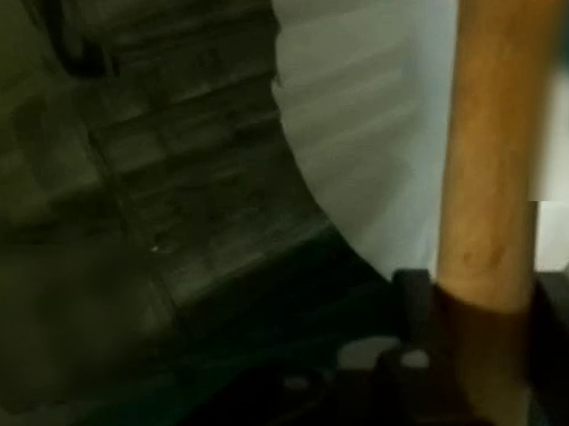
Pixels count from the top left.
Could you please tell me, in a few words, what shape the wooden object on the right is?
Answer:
Long, straight and rounded, like a rod.
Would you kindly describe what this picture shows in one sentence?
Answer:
A blurry, dim close-up shows a light brown wooden rod or handle upright on the right, a pale surface with a curved, slightly wavy edge behind it, and a dark, greyish-brown surface with faint lines on the left.
depth of the spot at pixel (x=44, y=187)
Reply in plain English.
Answer:
Around 345 millimeters.
Depth to the spot at pixel (x=58, y=411), please. Reply in plain English.
Answer:
I'd estimate 451 millimeters.
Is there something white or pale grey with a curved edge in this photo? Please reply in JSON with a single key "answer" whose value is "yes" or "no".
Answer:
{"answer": "yes"}
Need depth of the spot at (x=500, y=86) from the camera. Reply in plain English.
Answer:
Close to 141 millimeters.
What distance separates the spot at pixel (x=493, y=300) from the camera? Reply in plain English.
Answer:
The spot at pixel (x=493, y=300) sits about 154 millimeters away.
